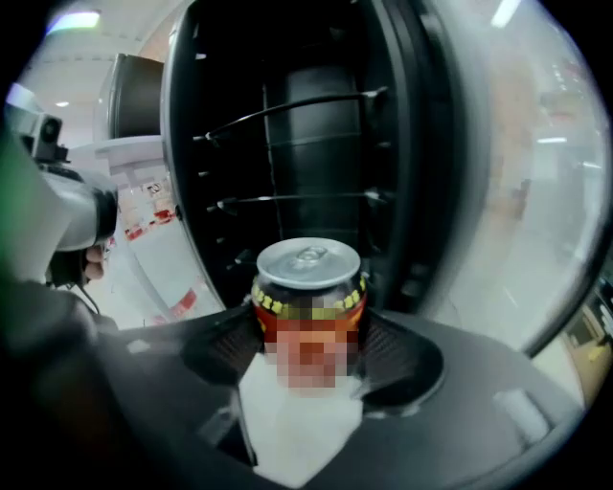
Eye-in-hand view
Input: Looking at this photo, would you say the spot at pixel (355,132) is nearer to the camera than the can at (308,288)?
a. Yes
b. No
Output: b
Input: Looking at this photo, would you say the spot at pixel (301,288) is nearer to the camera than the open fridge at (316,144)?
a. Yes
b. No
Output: a
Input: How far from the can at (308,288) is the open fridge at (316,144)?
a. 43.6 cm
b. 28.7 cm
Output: a
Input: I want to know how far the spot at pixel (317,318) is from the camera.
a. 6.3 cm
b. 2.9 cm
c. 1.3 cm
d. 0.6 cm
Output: a
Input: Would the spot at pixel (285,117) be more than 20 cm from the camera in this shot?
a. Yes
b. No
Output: a
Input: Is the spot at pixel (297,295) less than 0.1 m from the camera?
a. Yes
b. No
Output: a
